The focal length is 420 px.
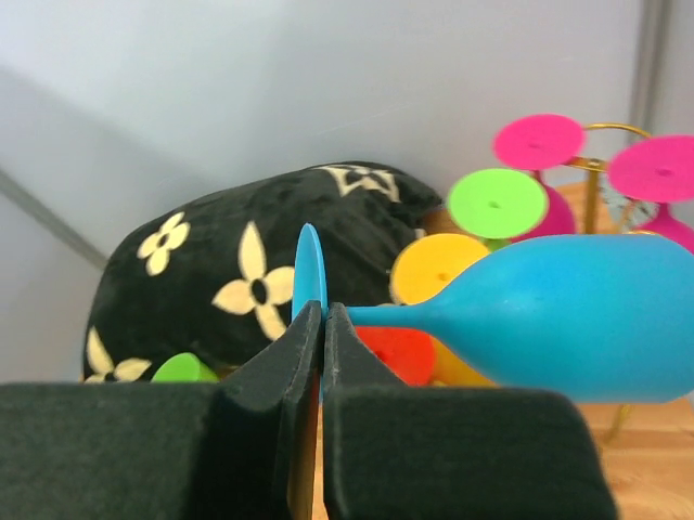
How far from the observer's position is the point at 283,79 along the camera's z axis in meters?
0.69

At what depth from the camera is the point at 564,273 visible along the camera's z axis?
0.17m

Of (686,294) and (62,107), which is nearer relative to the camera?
(686,294)

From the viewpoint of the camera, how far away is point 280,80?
690mm

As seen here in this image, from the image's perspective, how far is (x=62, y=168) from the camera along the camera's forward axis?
878 mm

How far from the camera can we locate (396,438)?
0.03 m

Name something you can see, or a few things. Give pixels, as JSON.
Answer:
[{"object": "blue wine glass", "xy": [575, 316]}]

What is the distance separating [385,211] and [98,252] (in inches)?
32.07

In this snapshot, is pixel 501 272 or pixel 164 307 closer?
pixel 501 272

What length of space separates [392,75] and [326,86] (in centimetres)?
10.7

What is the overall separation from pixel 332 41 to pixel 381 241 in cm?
31.5

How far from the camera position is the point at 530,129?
0.38 meters

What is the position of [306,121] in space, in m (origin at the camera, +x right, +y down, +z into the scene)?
(-0.066, -0.239, 0.744)

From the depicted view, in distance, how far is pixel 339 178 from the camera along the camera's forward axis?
2.147 ft

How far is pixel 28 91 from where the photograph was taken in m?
0.75

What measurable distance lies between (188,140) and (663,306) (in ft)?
2.61

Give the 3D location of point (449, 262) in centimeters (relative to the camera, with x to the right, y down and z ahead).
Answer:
(8.0, 0.4, 31.9)

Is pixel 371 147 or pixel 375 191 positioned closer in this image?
pixel 375 191
